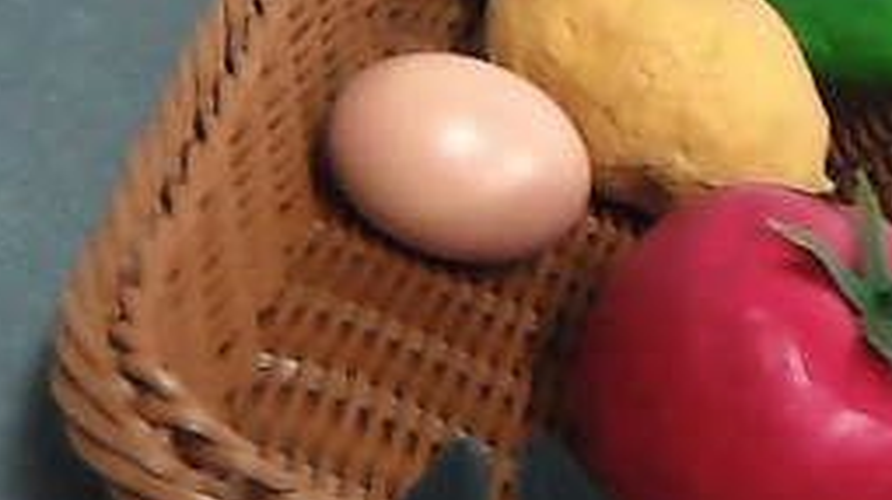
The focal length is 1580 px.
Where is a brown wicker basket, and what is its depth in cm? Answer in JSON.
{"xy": [215, 312], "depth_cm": 28.4}
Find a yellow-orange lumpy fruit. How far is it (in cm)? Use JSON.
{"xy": [659, 50], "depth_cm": 36.1}
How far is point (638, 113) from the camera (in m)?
0.36
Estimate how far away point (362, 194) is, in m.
0.33
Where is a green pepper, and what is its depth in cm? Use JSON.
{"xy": [862, 15], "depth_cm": 42.0}
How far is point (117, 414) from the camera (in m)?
0.21
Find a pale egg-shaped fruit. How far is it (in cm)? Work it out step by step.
Pixel: (452, 159)
Edge pixels: (331, 112), (586, 208)
Apparent span = sqrt((586 - 331)^2 + (208 - 112)^2) = 272 px
True span: about 5.9 cm
Depth = focal length * true span / apparent span = 1580 * 5.9 / 272 = 34.3 cm
